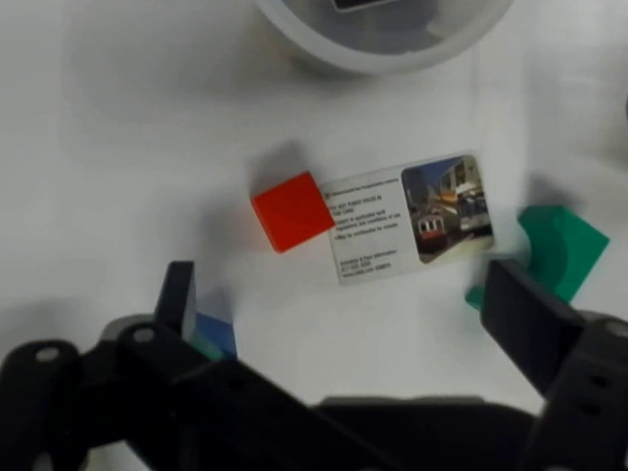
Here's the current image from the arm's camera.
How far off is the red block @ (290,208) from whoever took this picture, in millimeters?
251

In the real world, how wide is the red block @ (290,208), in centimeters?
3.1

